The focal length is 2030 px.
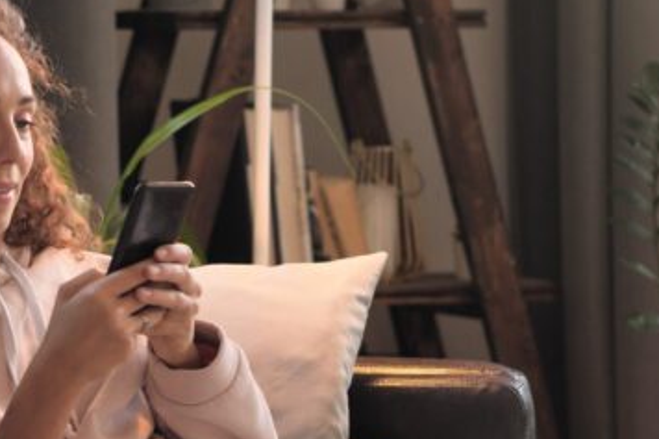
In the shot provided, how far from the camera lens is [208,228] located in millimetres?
3375

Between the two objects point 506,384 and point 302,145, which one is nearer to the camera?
point 506,384

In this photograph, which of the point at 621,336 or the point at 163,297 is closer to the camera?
the point at 163,297

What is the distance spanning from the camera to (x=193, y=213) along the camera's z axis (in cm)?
337

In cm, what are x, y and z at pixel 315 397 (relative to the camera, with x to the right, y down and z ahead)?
(-2, 20, 233)

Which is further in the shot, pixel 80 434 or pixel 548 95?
pixel 548 95

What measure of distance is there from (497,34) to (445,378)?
1.64 metres

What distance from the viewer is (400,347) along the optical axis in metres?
3.71

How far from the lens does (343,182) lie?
11.3ft

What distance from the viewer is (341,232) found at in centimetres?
344

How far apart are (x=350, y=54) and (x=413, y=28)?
0.69 feet

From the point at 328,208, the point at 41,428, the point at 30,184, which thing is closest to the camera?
the point at 41,428

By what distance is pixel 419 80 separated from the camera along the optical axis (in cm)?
394

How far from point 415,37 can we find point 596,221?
51 centimetres

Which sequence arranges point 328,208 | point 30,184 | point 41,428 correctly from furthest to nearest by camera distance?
point 328,208
point 30,184
point 41,428

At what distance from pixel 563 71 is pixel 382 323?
0.61 meters

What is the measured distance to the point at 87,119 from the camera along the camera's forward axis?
3.10 meters

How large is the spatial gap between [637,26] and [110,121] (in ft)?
3.37

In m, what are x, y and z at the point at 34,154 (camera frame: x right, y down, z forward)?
(-0.33, -0.07, 2.26)

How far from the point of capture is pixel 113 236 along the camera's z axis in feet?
9.45

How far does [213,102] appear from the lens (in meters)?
2.73

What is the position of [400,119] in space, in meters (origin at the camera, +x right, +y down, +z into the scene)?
(0.14, -0.19, 3.95)

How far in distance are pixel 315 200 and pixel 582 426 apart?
0.68 m
